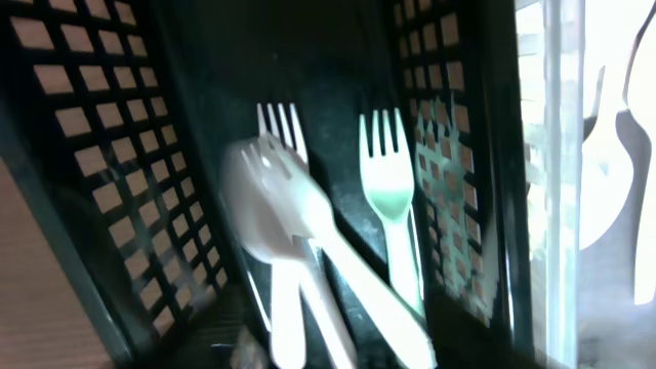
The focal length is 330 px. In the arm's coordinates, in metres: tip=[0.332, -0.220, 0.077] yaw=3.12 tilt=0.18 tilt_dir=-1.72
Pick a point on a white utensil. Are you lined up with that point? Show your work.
White utensil: at (385, 169)
Going straight down, the gripper lands at: (325, 211)
Offset right in the picture ~ 0.030 m
Offset up in the picture ~ 0.021 m
Picture right, in the arm's axes = (cos(yaw), sin(yaw)) = (cos(3.12), sin(3.12)) = (-1.000, 0.022)
Picture up, in the arm's axes = (-sin(yaw), cos(yaw)) = (-0.022, -1.000)
Move = offset right * picture right + offset up * picture up = 0.030 * (-1.000, 0.022) + 0.021 * (-0.022, -1.000) = (-0.030, -0.020) m
Goal = tip + move = (0.332, -0.220) + (-0.030, -0.020) = (0.302, -0.240) m
Length of the move = sqrt((-0.030)**2 + (-0.020)**2) = 0.036 m
Lined up (within 0.02 m)? 0.036 >= 0.02, so no
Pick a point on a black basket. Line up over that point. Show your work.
Black basket: at (139, 77)
Going straight down, the gripper lands at: (325, 211)
Offset right in the picture ~ -0.070 m
Offset up in the picture ~ 0.062 m
Picture right, in the arm's axes = (cos(yaw), sin(yaw)) = (cos(3.12), sin(3.12)) = (-1.000, 0.022)
Picture up, in the arm's axes = (-sin(yaw), cos(yaw)) = (-0.022, -1.000)
Move = offset right * picture right + offset up * picture up = -0.070 * (-1.000, 0.022) + 0.062 * (-0.022, -1.000) = (0.069, -0.064) m
Goal = tip + move = (0.332, -0.220) + (0.069, -0.064) = (0.401, -0.284) m
Length of the move = sqrt(0.069**2 + (-0.064)**2) = 0.094 m
Lined up before the move (within 0.02 m)? 0.094 >= 0.02, so no
